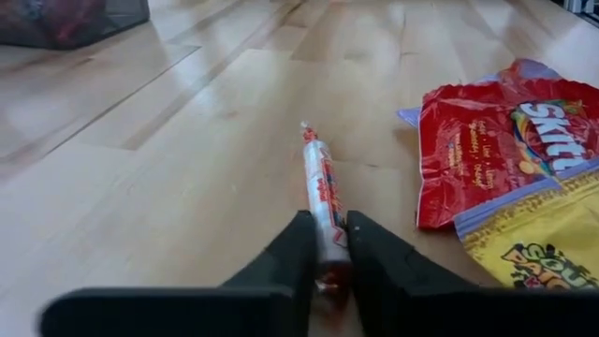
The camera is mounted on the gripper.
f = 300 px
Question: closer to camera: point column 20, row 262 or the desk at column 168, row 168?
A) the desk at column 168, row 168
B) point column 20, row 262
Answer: B

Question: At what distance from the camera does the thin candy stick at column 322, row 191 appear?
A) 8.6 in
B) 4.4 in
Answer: B

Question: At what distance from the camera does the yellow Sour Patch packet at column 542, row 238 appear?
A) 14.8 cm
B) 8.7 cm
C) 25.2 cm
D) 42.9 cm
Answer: B

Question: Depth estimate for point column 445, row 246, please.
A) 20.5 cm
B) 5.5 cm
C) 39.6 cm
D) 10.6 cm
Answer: D

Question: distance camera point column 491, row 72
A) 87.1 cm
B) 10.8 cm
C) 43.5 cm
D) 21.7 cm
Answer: D

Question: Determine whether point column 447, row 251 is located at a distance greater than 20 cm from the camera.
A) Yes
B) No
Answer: B

